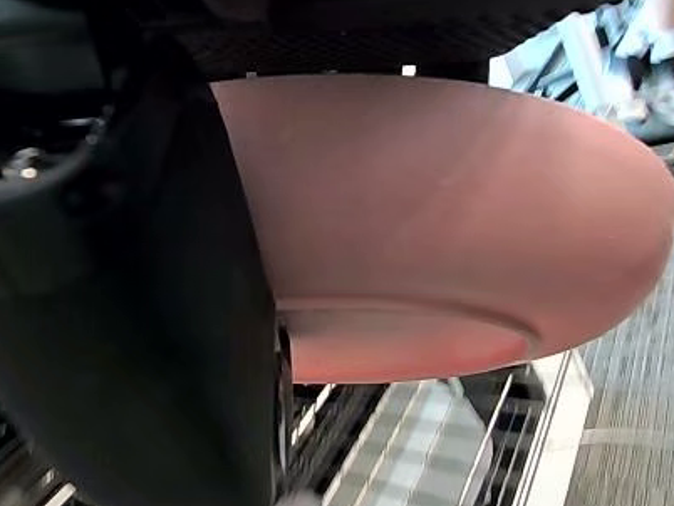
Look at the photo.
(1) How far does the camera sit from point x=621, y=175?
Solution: About 8.4 centimetres from the camera.
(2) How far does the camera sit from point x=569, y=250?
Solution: About 8.3 centimetres from the camera.
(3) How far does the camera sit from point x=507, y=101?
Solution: About 8.0 centimetres from the camera.
